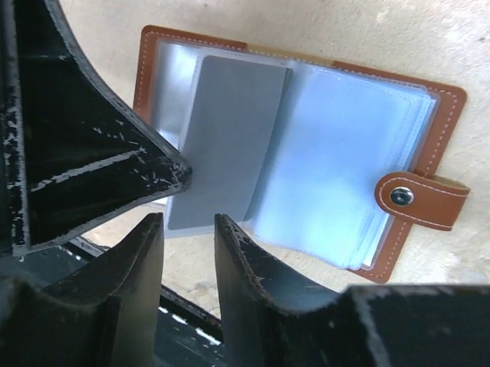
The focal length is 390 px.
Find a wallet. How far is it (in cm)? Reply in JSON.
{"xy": [309, 135], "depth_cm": 19.2}
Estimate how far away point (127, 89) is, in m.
0.25
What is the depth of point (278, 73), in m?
0.18
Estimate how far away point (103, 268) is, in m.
0.09
